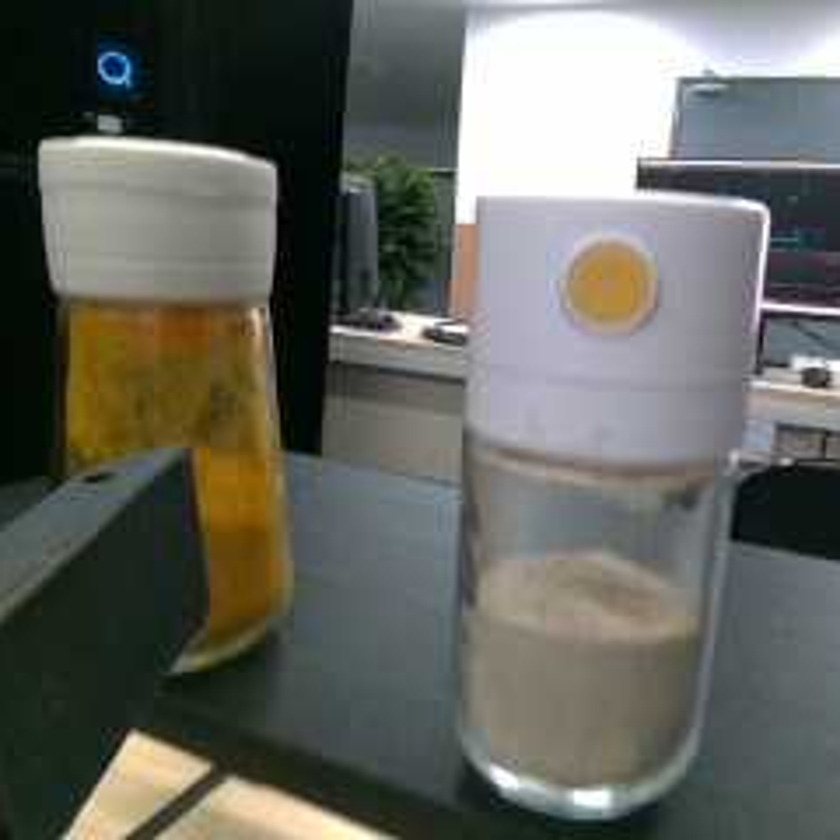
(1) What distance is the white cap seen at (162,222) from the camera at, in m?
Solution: 0.198 m
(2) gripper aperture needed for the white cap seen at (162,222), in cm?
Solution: 4.1 cm
